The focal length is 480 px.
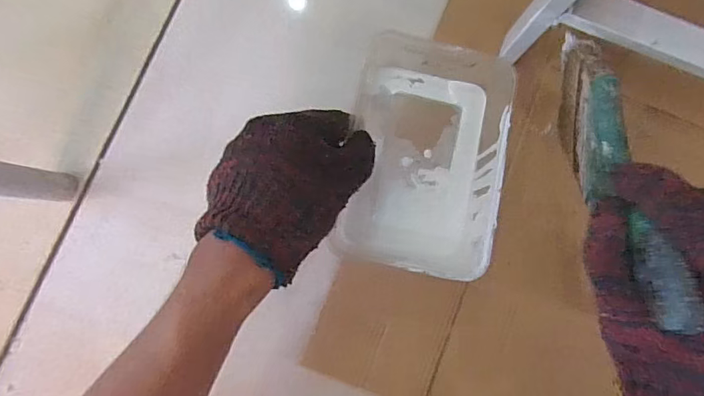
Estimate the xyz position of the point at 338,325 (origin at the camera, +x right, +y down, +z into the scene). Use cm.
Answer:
(-0.9, 11.5, 45.6)

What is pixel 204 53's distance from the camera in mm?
477

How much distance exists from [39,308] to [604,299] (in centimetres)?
46.5

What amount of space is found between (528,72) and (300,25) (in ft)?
0.765

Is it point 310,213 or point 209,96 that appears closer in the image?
point 310,213

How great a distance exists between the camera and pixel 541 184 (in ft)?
1.450

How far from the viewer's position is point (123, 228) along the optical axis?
491 millimetres

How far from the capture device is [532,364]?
43.7cm

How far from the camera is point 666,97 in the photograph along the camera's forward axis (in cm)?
43.6

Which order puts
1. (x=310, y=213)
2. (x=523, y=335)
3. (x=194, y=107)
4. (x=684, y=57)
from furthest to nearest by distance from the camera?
(x=194, y=107)
(x=523, y=335)
(x=684, y=57)
(x=310, y=213)

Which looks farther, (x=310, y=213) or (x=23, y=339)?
(x=23, y=339)

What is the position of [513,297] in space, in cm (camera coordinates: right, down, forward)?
(15.4, 9.4, 44.4)

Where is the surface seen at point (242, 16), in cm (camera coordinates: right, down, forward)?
(-10.4, -17.8, 47.5)

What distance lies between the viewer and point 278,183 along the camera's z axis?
28.0 centimetres

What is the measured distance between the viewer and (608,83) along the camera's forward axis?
0.872 feet

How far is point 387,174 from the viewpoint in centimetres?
38.8

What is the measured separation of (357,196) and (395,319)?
14.0 centimetres

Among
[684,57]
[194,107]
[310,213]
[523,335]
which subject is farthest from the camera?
[194,107]

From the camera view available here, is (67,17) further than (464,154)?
Yes

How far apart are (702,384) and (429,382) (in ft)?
0.896

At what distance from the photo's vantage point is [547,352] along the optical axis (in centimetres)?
43.4

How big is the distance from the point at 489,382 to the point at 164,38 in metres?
0.439

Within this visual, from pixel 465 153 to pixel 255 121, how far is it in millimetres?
174
